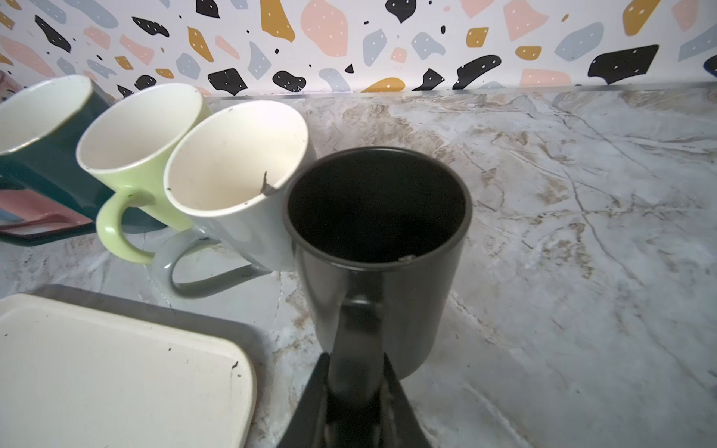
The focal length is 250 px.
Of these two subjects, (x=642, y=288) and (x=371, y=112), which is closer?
(x=642, y=288)

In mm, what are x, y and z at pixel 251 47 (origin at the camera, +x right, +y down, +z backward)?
(-135, -219, -337)

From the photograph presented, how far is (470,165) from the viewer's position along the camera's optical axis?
0.788 ft

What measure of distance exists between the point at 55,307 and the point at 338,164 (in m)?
0.283

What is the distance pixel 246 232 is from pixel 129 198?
0.264 feet

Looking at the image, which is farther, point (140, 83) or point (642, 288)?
point (140, 83)

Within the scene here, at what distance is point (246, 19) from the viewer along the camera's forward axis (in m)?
0.312

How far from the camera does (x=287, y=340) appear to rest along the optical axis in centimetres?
18.3

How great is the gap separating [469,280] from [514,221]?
0.211ft

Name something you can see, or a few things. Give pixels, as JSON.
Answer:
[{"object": "black mug", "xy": [376, 217]}]

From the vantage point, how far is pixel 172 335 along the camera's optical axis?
0.190 meters

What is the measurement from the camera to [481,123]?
267 mm

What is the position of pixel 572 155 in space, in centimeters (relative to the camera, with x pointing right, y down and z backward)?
(20.1, -5.7, -23.0)

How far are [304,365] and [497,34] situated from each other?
1.187 feet

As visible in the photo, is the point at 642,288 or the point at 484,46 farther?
the point at 484,46

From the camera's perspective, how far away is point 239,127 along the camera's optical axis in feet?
0.536

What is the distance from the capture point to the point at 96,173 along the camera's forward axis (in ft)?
0.473

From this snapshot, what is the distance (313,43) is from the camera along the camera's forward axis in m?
0.320
